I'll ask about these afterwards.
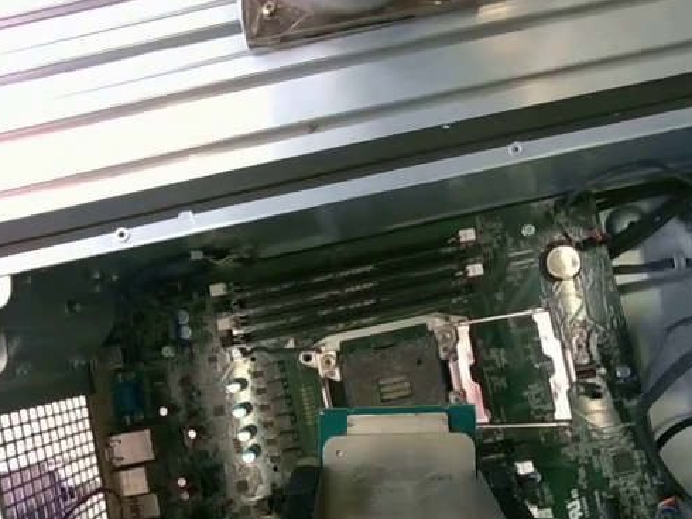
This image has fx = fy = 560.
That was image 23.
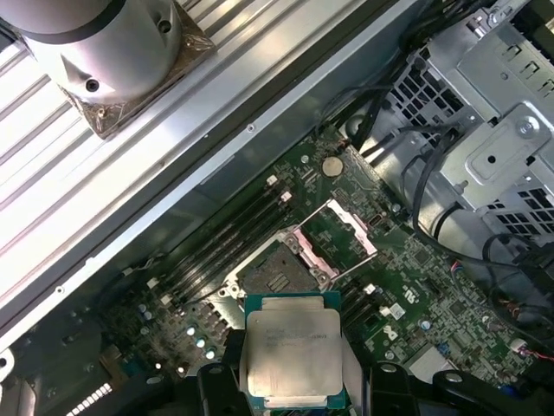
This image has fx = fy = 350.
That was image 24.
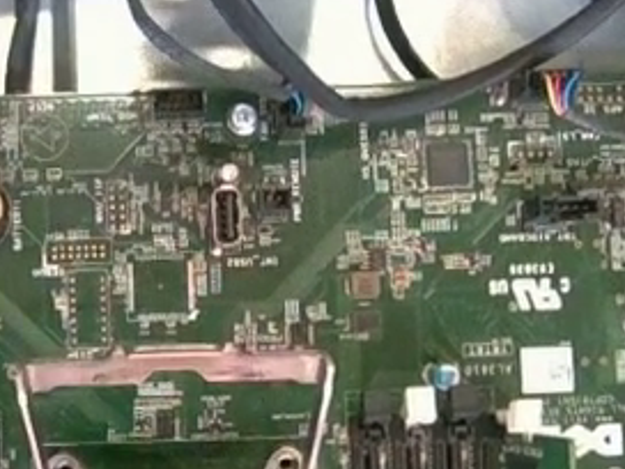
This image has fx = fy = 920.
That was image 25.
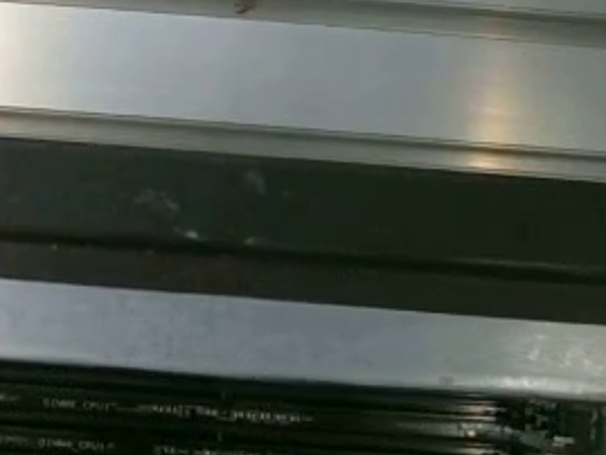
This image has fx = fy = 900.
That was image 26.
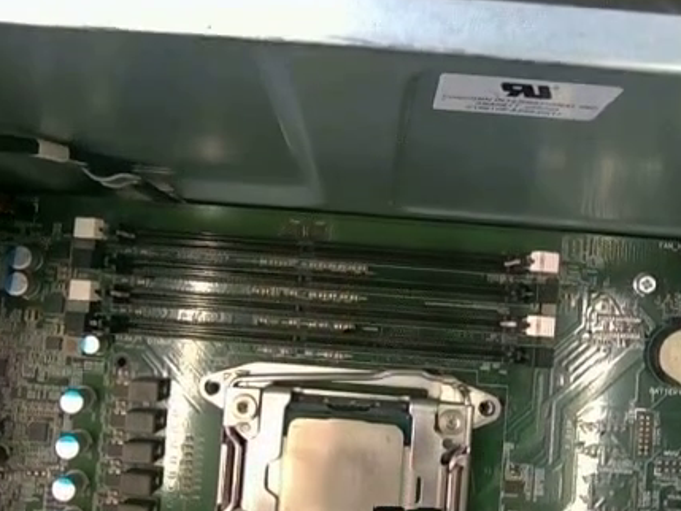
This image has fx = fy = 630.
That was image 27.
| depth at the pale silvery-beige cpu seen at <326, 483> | 20.2 cm |
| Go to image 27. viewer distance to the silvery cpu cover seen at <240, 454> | 20.7 cm |
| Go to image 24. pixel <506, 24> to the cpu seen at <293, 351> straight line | 28.8 cm |
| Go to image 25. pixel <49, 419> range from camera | 21.6 cm |
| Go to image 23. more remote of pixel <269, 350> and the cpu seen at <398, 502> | Pixel <269, 350> |
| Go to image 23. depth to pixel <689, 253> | 34.4 cm |
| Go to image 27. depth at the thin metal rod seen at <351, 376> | 21.0 cm |
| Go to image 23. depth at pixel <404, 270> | 33.5 cm |
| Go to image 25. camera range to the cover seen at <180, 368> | 21.3 cm |
